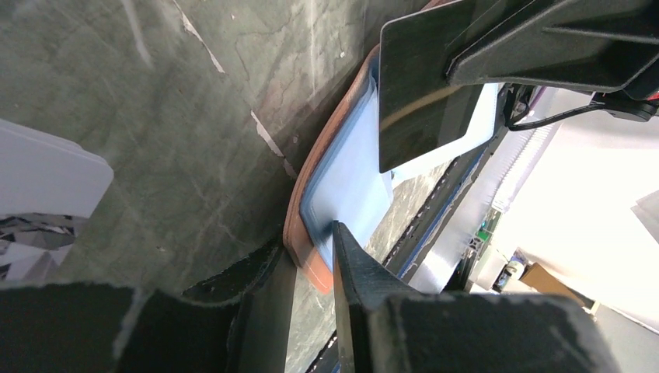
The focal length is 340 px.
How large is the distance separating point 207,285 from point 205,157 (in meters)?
0.039

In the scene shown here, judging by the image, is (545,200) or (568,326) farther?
(545,200)

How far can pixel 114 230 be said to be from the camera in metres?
0.087

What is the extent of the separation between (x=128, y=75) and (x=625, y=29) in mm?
168

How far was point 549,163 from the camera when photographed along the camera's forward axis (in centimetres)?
132.3

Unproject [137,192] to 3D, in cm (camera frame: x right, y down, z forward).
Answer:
(-5.0, 0.1, 8.7)

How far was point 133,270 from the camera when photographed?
97 mm

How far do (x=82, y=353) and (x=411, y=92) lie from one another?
133 mm

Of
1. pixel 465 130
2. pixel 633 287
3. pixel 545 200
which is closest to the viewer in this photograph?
pixel 465 130

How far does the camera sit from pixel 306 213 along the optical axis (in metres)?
0.124

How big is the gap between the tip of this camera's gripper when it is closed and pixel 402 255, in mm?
200

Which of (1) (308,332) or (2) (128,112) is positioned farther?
(1) (308,332)

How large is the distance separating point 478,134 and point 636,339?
2816 mm

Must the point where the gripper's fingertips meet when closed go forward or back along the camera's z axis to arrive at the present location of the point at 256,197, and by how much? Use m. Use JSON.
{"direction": "back", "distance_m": 0.024}

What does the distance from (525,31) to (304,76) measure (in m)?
0.082

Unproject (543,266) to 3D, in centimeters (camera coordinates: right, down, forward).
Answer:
(144.7, 52.7, 223.6)

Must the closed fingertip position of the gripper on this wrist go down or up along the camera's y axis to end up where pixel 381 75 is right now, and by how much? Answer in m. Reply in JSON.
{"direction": "up", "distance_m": 0.059}

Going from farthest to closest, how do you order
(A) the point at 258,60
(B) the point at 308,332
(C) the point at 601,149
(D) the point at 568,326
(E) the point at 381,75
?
(C) the point at 601,149 > (B) the point at 308,332 > (E) the point at 381,75 > (A) the point at 258,60 > (D) the point at 568,326

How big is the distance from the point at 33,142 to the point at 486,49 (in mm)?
136

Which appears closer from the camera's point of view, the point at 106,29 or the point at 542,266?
the point at 106,29

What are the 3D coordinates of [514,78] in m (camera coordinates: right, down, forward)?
(0.078, -0.046, 0.139)

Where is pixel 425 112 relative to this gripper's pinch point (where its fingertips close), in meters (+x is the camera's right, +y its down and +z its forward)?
(0.050, -0.052, 0.002)

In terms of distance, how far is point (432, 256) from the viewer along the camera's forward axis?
0.450 metres

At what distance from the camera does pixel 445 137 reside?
0.579 ft

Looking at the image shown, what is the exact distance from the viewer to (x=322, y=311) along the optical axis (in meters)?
0.236

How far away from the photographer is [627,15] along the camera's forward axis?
0.126 m

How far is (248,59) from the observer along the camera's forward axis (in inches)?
3.75
